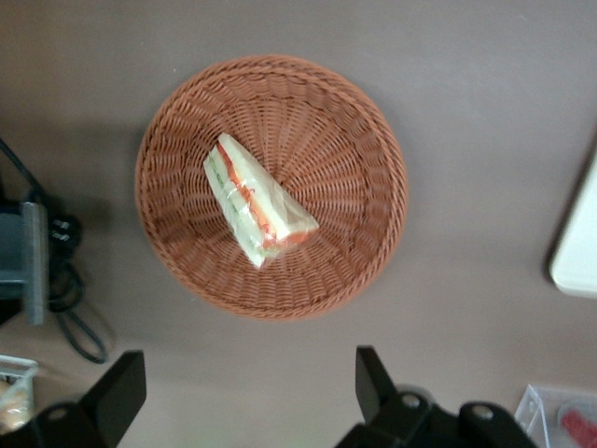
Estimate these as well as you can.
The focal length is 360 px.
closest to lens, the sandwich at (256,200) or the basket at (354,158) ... The sandwich.
